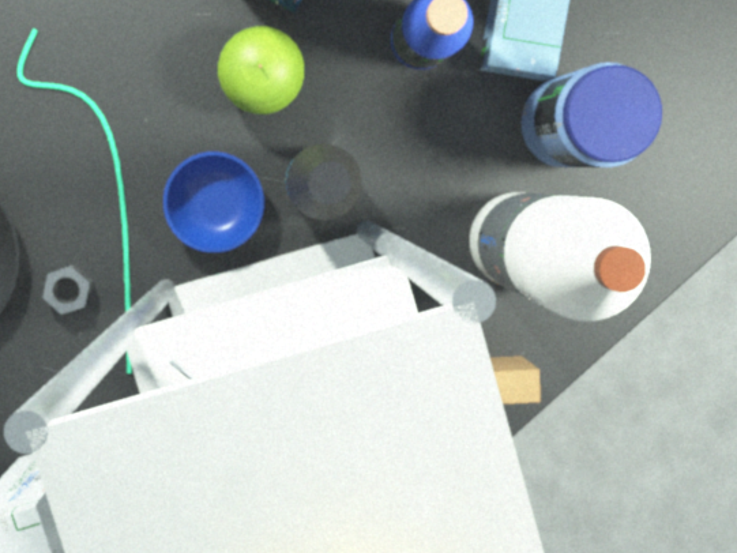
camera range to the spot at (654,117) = 858 millimetres
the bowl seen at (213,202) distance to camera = 980 millimetres
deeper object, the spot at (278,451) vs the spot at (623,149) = the spot at (623,149)
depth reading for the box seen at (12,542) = 788 millimetres
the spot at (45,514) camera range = 806 millimetres
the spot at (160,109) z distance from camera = 972 millimetres
